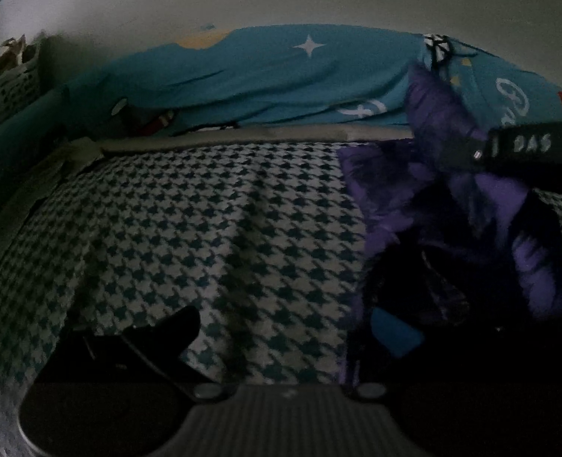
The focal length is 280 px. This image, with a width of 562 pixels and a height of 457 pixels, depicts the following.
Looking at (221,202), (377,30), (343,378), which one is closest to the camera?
(343,378)

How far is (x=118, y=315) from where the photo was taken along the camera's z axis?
0.202 meters

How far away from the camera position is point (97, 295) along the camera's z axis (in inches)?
8.44

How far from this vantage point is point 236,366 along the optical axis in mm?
169

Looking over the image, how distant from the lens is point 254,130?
0.399 meters

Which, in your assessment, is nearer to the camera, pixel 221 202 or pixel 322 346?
pixel 322 346

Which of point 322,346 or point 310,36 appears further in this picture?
point 310,36

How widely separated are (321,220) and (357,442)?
232mm

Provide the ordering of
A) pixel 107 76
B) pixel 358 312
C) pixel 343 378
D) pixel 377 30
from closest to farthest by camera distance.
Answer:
pixel 343 378 < pixel 358 312 < pixel 377 30 < pixel 107 76

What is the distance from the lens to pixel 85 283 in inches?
8.68

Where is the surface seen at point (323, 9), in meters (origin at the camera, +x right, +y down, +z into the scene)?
(0.067, -0.374, 0.362)

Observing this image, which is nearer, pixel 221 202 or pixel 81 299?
pixel 81 299

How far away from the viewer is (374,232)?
21.3 cm

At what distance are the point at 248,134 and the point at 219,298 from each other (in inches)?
10.66

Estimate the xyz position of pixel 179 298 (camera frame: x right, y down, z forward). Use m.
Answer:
(-0.084, 0.057, 0.214)

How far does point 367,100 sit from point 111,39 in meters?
0.525

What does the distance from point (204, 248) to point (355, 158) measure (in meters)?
0.185

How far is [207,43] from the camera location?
1.207 ft

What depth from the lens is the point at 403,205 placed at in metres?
0.222

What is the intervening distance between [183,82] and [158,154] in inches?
4.94

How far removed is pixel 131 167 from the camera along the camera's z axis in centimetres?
36.2

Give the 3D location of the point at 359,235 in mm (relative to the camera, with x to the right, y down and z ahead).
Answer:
(72, 6, 249)

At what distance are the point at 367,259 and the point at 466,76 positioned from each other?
1.200 feet
